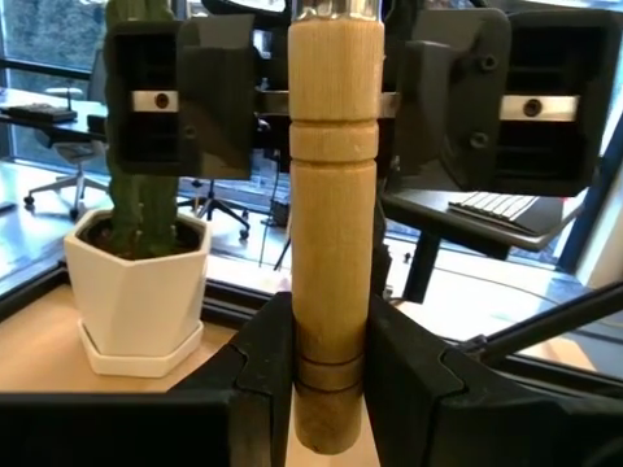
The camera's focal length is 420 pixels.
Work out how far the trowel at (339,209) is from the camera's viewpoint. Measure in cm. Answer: About 8.1 centimetres
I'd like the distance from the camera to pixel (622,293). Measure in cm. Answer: About 42.6 centimetres
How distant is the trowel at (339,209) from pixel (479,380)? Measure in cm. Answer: About 3.7 centimetres
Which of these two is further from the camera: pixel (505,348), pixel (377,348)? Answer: Pixel (505,348)
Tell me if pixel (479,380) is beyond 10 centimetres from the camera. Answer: No
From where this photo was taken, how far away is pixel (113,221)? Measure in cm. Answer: About 39.4 centimetres
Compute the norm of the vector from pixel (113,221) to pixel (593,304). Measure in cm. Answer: About 48.1 centimetres
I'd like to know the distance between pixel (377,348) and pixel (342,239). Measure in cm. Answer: About 2.2 centimetres
